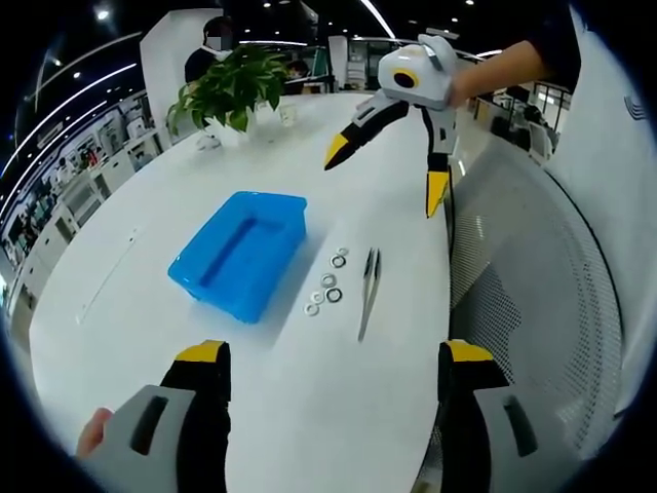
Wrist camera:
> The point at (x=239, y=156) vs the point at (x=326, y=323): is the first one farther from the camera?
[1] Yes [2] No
[1]
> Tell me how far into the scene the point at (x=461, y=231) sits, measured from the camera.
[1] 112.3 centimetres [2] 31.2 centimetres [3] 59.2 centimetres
[2]
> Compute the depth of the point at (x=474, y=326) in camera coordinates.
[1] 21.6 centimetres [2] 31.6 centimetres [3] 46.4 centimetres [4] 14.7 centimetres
[1]
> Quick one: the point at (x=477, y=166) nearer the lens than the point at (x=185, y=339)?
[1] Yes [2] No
[2]
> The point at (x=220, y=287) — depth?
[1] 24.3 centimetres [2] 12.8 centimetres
[1]
